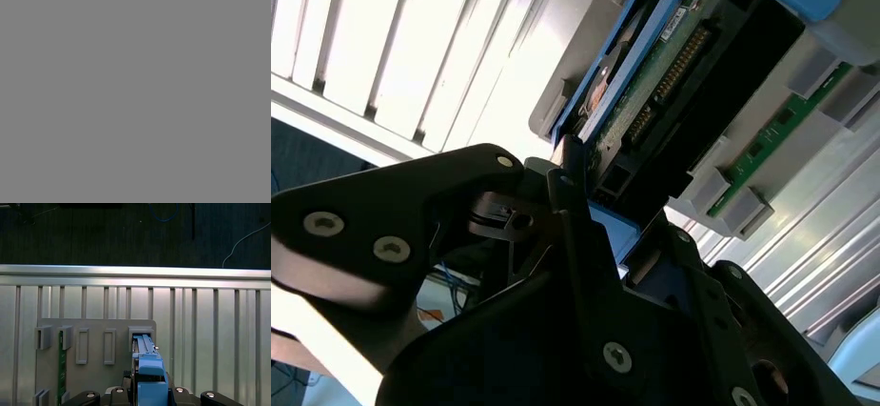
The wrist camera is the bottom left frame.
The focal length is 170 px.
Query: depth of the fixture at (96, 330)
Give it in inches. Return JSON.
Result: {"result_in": 11.3}
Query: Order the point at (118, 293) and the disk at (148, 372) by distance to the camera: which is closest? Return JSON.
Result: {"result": "disk at (148, 372)"}
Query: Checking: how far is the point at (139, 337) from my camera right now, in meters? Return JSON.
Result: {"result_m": 0.235}
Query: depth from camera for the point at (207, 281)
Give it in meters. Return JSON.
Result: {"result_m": 0.305}
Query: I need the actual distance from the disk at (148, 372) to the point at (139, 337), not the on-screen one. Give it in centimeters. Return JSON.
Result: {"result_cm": 12.3}
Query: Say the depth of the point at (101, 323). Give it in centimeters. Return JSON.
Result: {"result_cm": 29.0}
